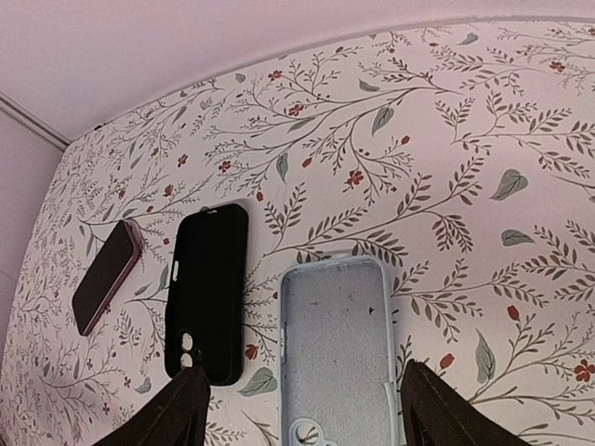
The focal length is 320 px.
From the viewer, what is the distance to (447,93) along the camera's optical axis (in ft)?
0.770

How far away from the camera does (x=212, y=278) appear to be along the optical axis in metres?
0.252

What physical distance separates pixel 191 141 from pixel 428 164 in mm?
269

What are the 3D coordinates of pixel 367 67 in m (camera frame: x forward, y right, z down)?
(0.284, 0.068, -0.152)

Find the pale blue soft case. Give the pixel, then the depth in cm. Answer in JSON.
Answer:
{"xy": [335, 324], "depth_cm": 20.1}

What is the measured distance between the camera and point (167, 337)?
0.800 ft

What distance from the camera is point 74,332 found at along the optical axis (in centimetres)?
32.6

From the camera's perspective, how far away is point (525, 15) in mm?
231

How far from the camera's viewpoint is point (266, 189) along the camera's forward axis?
27.4cm

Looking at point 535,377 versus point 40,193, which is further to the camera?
point 40,193

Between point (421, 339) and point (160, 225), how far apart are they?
275 mm

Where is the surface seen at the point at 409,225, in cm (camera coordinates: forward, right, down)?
(20.8, 7.5, 0.3)

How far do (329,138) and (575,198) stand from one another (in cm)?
20.3

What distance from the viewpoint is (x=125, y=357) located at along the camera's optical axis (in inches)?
10.65

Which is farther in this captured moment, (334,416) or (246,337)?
(246,337)

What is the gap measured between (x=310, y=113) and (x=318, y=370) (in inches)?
8.73

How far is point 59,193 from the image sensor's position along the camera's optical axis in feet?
1.713

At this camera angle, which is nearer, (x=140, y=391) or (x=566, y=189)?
(x=566, y=189)
